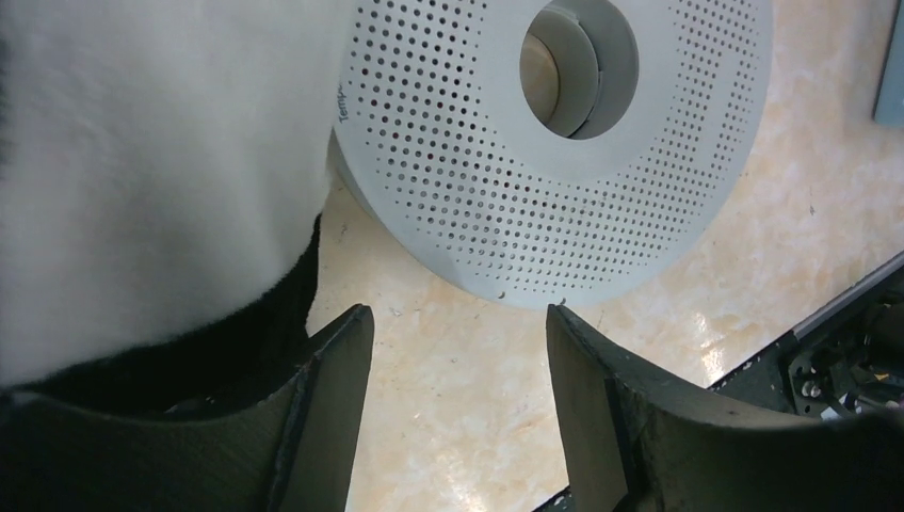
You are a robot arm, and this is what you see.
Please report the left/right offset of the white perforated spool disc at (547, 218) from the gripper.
36 millimeters right
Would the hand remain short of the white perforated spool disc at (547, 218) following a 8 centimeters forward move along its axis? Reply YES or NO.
NO
